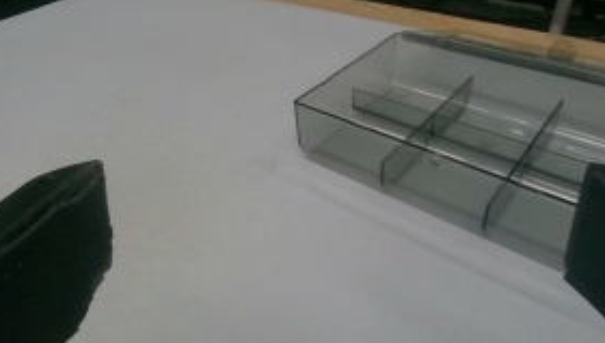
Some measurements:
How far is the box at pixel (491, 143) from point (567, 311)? 11.9cm.
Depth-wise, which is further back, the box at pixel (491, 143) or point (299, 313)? The box at pixel (491, 143).
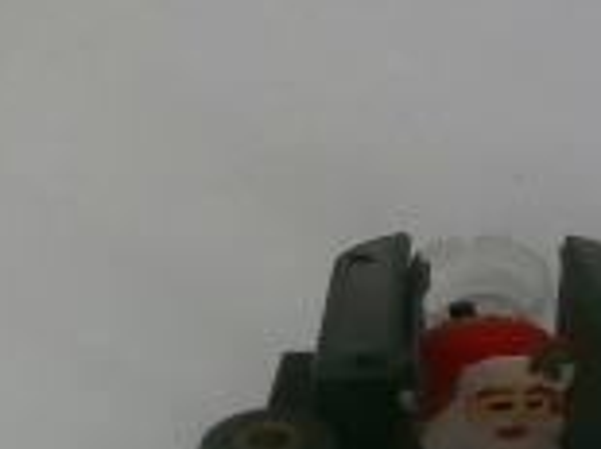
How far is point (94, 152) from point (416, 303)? 9.1cm.
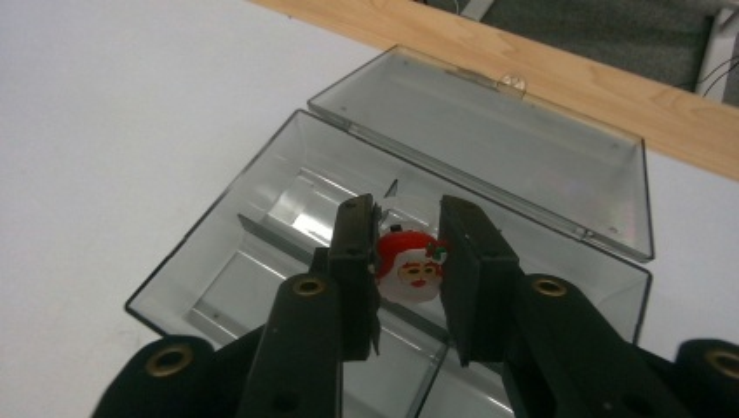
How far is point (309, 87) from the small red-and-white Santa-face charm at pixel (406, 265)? 21.2cm.
